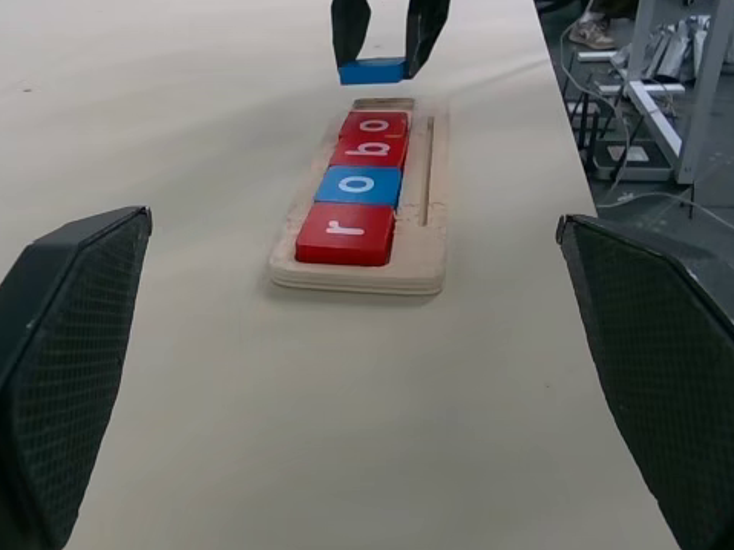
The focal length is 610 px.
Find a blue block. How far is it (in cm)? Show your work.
Pixel: (367, 186)
Opposite edges: (322, 182), (398, 188)
Apparent size = sqrt((398 - 322)**2 + (188 - 182)**2) = 76 px
Real size ~ 3.1 cm
Distance = focal length * real size / apparent size = 610 * 3.1 / 76 = 24.9 cm
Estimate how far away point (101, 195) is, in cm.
28.6
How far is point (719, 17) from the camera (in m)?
1.31
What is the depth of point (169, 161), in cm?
31.3
